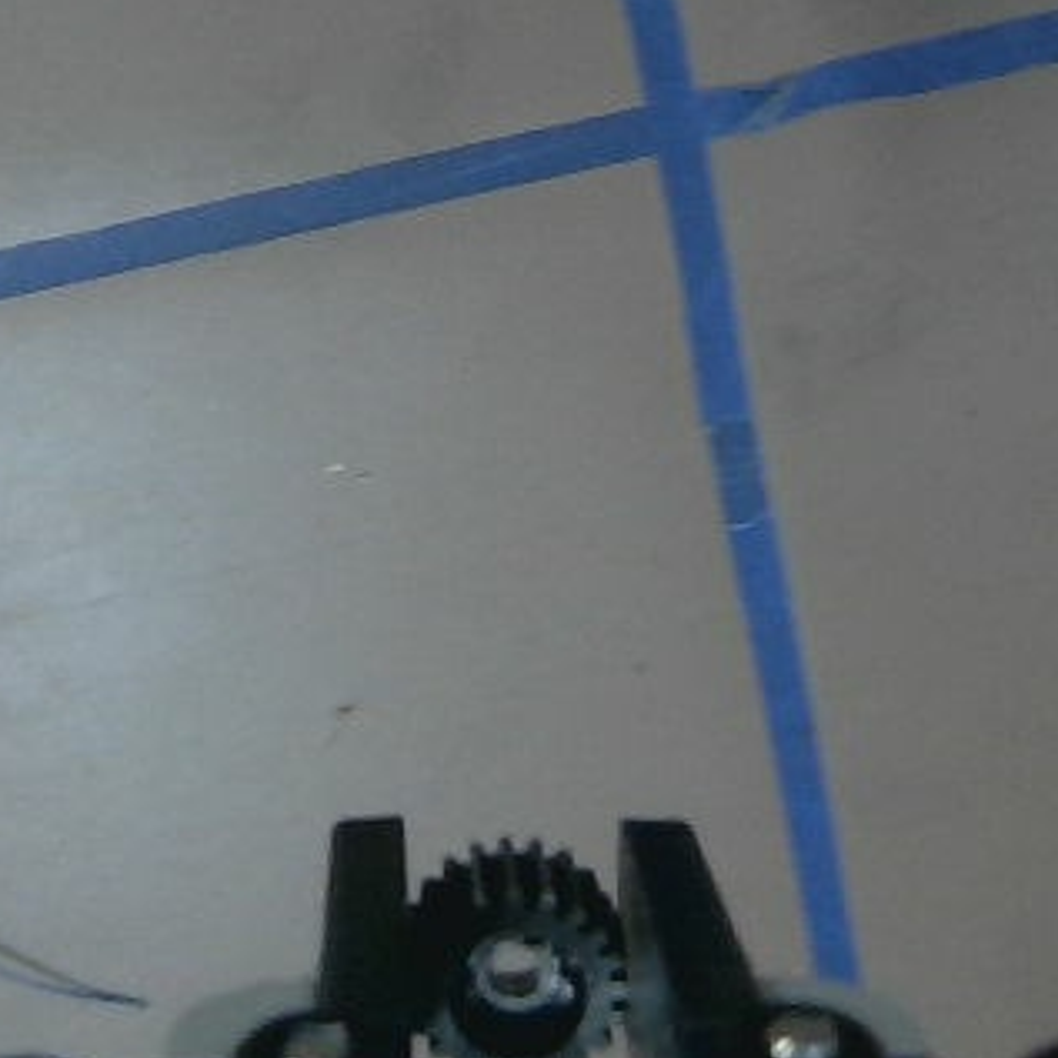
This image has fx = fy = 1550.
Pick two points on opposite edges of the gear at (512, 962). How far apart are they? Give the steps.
True span ≈ 1.6 cm
Edge pixels: (425, 968), (618, 956)
Span in pixels = sqrt((618 - 425)^2 + (968 - 956)^2) = 193 px
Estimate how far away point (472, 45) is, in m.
0.30
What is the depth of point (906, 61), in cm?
29.8
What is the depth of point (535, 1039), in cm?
14.2
